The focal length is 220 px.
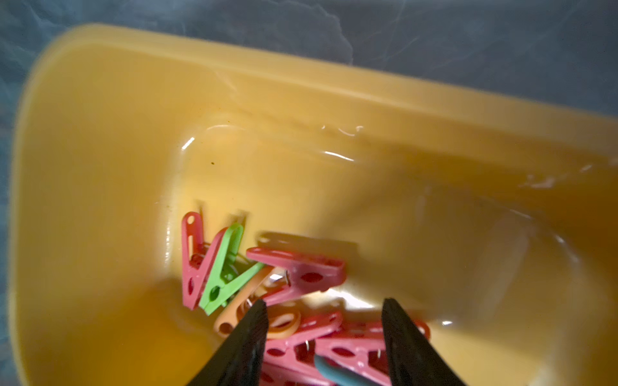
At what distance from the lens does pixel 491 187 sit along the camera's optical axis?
9.1cm

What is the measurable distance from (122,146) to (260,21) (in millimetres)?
93

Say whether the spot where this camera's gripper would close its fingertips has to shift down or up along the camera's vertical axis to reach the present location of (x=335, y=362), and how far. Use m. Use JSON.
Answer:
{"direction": "down", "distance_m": 0.031}

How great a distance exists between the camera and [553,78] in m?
0.087

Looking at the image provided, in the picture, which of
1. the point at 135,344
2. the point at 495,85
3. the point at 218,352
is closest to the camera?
the point at 218,352

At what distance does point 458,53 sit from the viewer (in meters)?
0.095

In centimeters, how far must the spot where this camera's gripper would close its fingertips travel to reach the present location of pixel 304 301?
2.8

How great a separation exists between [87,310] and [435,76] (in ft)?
0.624

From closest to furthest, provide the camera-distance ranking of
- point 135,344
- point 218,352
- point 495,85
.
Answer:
point 218,352 < point 495,85 < point 135,344

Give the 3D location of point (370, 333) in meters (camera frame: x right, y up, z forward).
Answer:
(0.027, -0.066, 0.106)

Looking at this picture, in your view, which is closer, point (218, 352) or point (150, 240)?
point (218, 352)

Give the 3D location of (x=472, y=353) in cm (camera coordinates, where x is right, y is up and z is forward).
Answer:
(7.3, -7.2, 10.1)

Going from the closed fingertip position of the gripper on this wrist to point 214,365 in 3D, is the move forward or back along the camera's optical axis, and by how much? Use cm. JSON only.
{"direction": "back", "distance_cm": 3.0}

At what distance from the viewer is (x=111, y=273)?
0.109 meters

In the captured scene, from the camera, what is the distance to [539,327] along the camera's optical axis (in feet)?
0.306

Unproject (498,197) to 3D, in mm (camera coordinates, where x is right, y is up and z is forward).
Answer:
(77, -3, 91)

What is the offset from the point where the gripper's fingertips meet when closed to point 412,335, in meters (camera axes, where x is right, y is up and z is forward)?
(0.031, 0.006, -0.025)

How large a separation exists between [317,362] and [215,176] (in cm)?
11.0

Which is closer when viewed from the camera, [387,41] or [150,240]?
[387,41]

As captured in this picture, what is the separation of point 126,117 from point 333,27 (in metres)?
0.102

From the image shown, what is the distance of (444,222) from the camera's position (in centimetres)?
9.8

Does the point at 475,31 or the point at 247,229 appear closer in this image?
the point at 475,31

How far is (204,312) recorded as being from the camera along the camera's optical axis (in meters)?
0.136

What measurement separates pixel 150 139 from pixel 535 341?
0.642 feet

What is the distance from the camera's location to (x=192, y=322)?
136 mm

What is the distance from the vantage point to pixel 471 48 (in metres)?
0.094

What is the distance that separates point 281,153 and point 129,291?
4.30 inches
